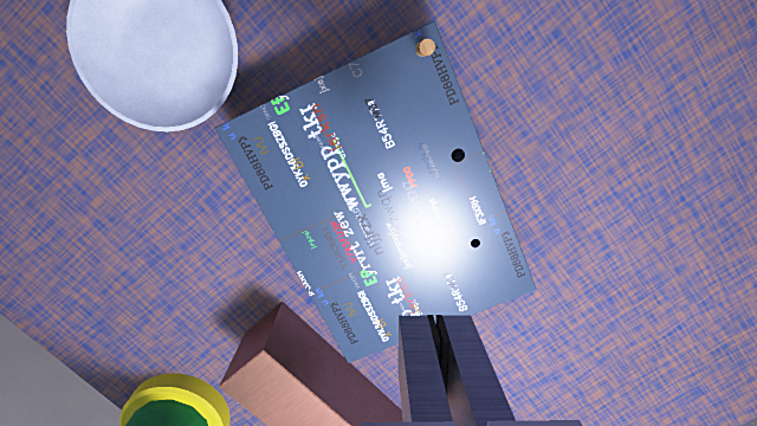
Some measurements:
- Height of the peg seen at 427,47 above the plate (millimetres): 25
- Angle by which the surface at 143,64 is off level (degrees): 0
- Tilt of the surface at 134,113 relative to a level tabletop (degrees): 53
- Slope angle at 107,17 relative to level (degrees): 38
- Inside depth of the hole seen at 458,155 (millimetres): 14
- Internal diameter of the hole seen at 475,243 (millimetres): 7
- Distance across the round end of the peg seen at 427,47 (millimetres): 8
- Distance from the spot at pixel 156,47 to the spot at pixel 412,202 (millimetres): 202
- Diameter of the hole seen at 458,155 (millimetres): 9
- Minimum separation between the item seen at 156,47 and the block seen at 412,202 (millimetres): 10
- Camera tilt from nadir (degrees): 18
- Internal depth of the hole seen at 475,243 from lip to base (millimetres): 10
